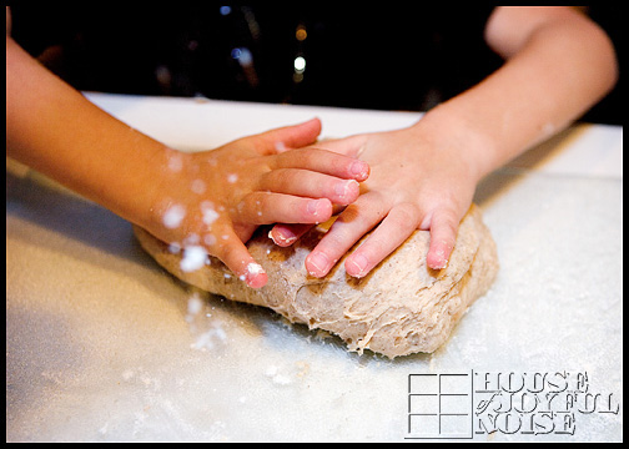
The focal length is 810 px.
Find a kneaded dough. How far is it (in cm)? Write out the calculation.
Location: (362, 302)
Endpoints: (145, 250), (484, 292)
Apparent size = √((484 - 145)² + (292 - 250)²) = 342 px
Real size ≈ 21.0 cm
Depth = focal length · real size / apparent size = 810 · 21.0 / 342 = 49.7 cm
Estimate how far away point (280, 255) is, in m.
0.506
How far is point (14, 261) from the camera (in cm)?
56.1
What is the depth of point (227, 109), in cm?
68.2
